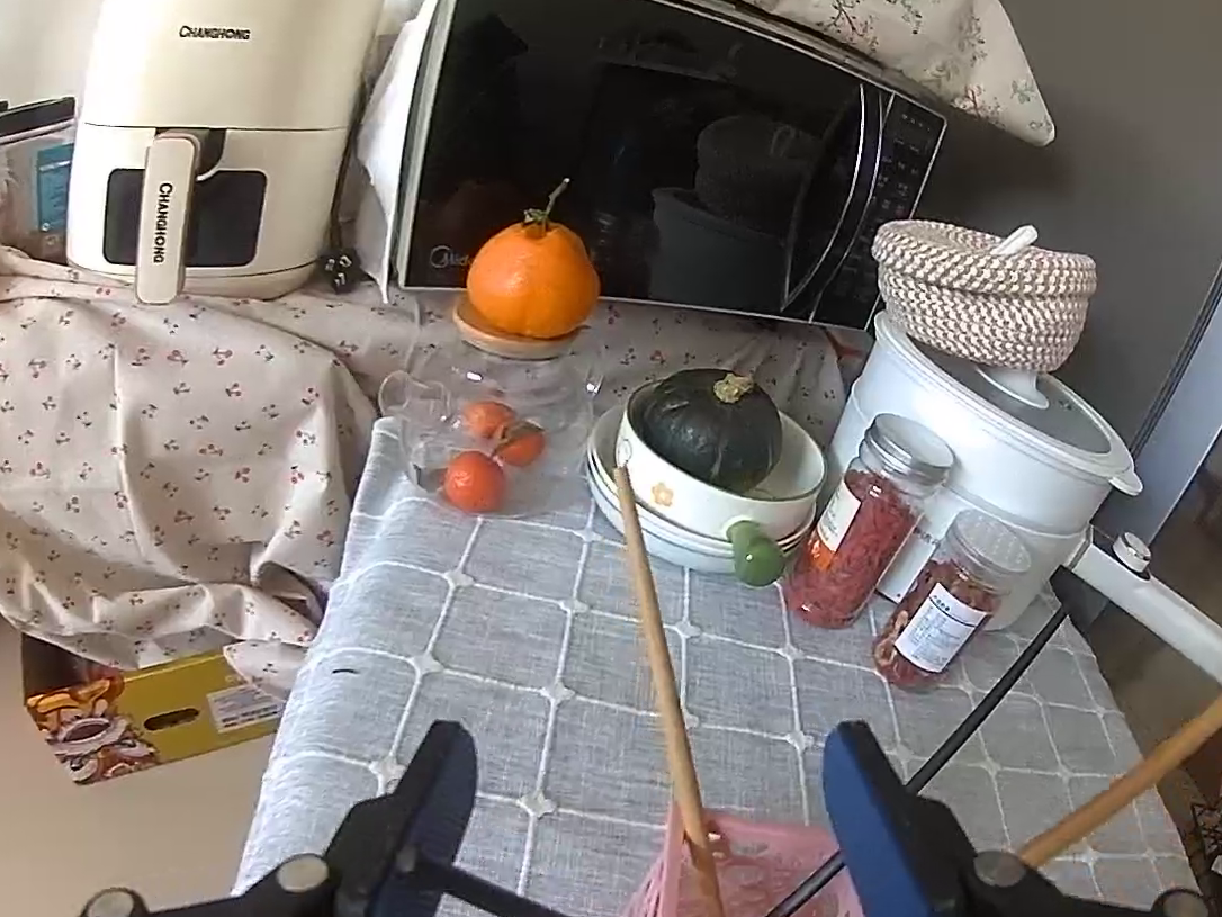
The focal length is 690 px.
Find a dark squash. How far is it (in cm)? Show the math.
Pixel: (706, 420)
Endpoints: (646, 388), (778, 454)
Span in the image = sqrt((778 - 646)^2 + (454 - 388)^2) = 148 px
True span: about 10.2 cm
Depth = focal length * true span / span in the image = 690 * 10.2 / 148 = 47.6 cm
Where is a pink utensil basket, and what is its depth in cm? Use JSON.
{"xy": [762, 862], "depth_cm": 23.7}
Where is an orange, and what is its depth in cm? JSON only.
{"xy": [474, 485], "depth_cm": 44.8}
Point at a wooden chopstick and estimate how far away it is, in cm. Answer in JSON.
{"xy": [680, 765], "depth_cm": 21.1}
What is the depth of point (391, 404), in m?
0.51
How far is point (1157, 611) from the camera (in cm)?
44.4
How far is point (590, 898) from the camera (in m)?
0.28
